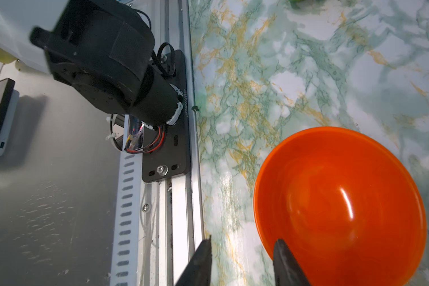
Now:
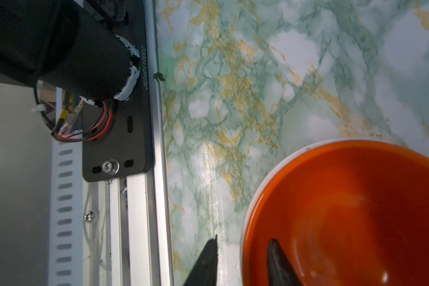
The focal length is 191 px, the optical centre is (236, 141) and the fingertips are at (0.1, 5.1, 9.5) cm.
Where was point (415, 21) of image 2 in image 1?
[369, 58]
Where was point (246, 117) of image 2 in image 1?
[256, 130]
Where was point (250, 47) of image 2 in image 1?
[257, 84]
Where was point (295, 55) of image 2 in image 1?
[288, 87]
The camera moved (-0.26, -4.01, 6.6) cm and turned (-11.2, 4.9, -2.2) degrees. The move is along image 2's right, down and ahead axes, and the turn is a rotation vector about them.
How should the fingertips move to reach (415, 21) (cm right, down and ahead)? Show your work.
Match in image 1: (369, 58)
Lens distortion: small
Corrected for the turn = (369, 58) rotated by (11.2, -4.9, 2.2) degrees = (362, 21)
Shift in x = 362 - 415 = -53 px
Pixels from centre = 362 - 236 = 126 px
Depth = (focal length * move right - pixels from centre * move ahead) / shift = (191 * (-0.26) - 126 * 6.6) / (-53) = (-49.66 - 831.6) / (-53) = -881.26 / (-53) = 16.6 cm
Right of the camera ≈ 15.6 cm
Down from the camera ≈ -9.8 cm
Offset = (right, down, depth) - fingertips = (15.6, -9.8, 16.6) - (0.1, 5.1, 9.5) = (15.5, -14.9, 7.1) cm
If I closed now, would that point be between the fingertips? no
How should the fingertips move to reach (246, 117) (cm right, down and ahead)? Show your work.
Match in image 1: (256, 130)
Lens distortion: small
Corrected for the turn = (256, 130) rotated by (11.2, -4.9, 2.2) degrees = (241, 92)
Shift in y = 92 - 117 = -25 px
Pixels from centre = 92 - 141 = -49 px
Depth = (focal length * move down - pixels from centre * move ahead) / shift = (191 * (-4.01) - (-49) * 6.6) / (-25) = (-765.91 - (-323.4)) / (-25) = -442.51 / (-25) = 17.7 cm
Right of the camera = (x - centre x) * depth / focal length = (246 - 236) * 17.7 / 191 = 0.9 cm
Down from the camera = (y - centre y) * depth / focal length = (117 - 141) * 17.7 / 191 = -2.2 cm
Offset = (right, down, depth) - fingertips = (0.9, -2.2, 17.7) - (0.1, 5.1, 9.5) = (0.8, -7.3, 8.2) cm
If I closed now, would that point be between the fingertips? no
